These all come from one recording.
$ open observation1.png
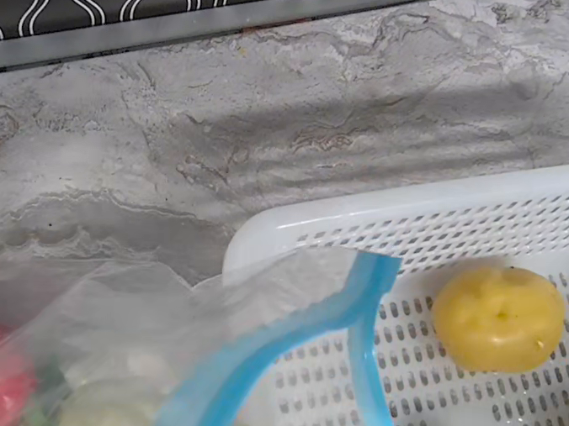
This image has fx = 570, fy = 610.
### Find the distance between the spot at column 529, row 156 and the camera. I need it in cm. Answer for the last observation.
Approximately 51.5 centimeters.

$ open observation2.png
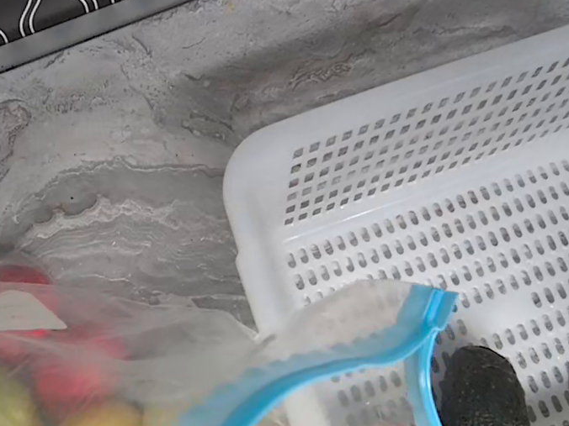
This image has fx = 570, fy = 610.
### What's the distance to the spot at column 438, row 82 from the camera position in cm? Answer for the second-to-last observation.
It's about 51.0 centimeters away.

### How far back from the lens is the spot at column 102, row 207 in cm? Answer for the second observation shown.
That's 40.5 centimeters.

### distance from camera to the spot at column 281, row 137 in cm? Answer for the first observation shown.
The camera is 45.0 centimeters from the spot at column 281, row 137.

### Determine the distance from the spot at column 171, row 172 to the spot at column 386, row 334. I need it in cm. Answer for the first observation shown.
Roughly 19.1 centimeters in a straight line.

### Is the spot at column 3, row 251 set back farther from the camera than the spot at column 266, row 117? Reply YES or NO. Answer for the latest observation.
NO

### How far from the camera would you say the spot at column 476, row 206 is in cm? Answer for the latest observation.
44.6 centimeters or so.

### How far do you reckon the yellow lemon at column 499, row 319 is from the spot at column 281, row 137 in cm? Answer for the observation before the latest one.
19.3 centimeters or so.

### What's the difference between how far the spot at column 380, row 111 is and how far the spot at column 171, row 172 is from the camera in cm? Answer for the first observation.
Estimated 7.1 centimeters.

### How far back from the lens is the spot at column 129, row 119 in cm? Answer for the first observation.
The spot at column 129, row 119 sits about 41.6 centimeters away.

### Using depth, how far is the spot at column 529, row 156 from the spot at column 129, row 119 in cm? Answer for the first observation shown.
It comes to 32.9 centimeters.

